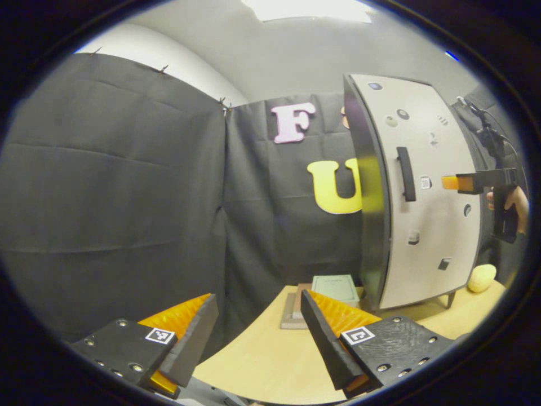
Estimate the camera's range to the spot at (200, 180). Its depth is about 101.4 cm.
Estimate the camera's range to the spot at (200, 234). Its depth is about 95.6 cm.
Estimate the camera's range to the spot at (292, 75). Its depth is about 201.0 cm.
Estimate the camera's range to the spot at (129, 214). Its depth is about 56.9 cm.
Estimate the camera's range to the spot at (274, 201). Its depth is about 108.9 cm.
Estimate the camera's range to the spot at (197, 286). Its depth is about 84.5 cm.
